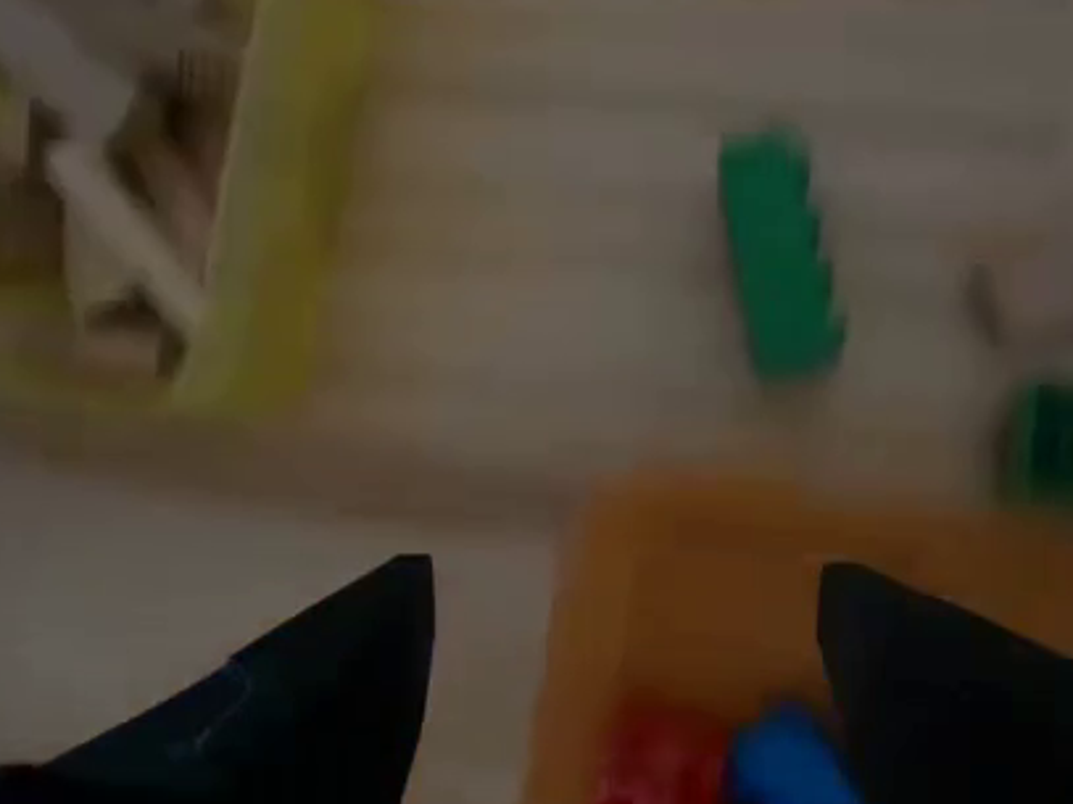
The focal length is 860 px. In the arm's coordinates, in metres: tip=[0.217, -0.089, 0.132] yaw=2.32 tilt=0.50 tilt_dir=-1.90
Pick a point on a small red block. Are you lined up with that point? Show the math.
Small red block: pixel (663, 768)
Where the gripper would land: (716, 543)
Error right in the image ≈ -0.013 m
Error up in the image ≈ -0.059 m
Image right, in the arm's axes = (cos(yaw), sin(yaw)) = (cos(2.32), sin(2.32)) = (-0.681, 0.732)
Image up, in the arm's axes = (-sin(yaw), cos(yaw)) = (-0.732, -0.681)
Move = error right * image right + error up * image up = -0.013 * (-0.681, 0.732) + (-0.059) * (-0.732, -0.681) = (0.052, 0.031) m
Goal = tip + move = (0.217, -0.089) + (0.052, 0.031) = (0.269, -0.058) m
Length of the move = sqrt(0.052^2 + 0.031^2) = 0.061 m
Lined up (within 0.02 m)? 0.061 >= 0.02, so no
